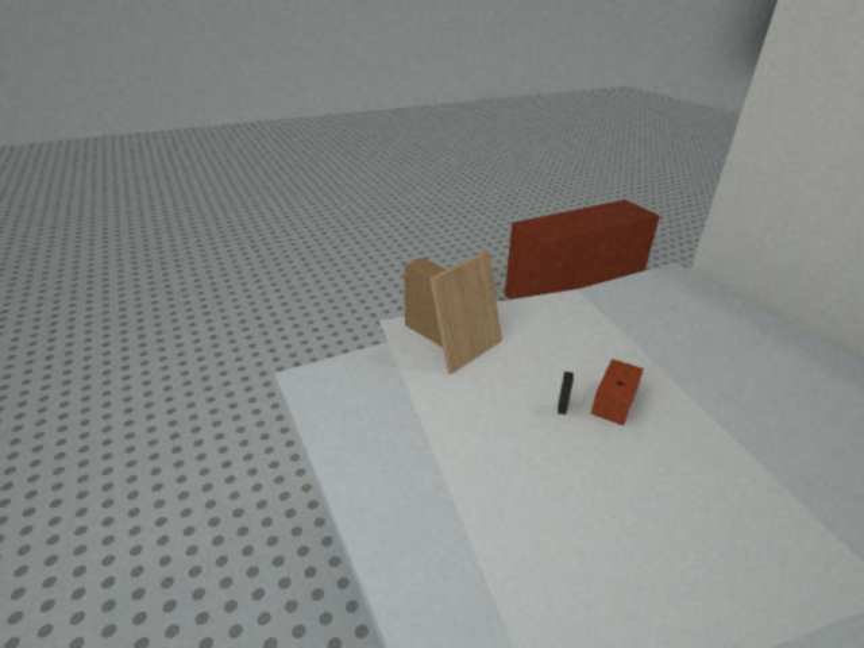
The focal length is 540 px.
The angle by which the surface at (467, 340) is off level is 74 deg.
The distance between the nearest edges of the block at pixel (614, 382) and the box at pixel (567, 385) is 3.4 centimetres.
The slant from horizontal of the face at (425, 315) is 90 deg.
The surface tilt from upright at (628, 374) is 89 deg.
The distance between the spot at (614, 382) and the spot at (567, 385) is 7.5 centimetres.
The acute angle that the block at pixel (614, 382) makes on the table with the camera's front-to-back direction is 29 deg.
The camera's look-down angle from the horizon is 34 deg.
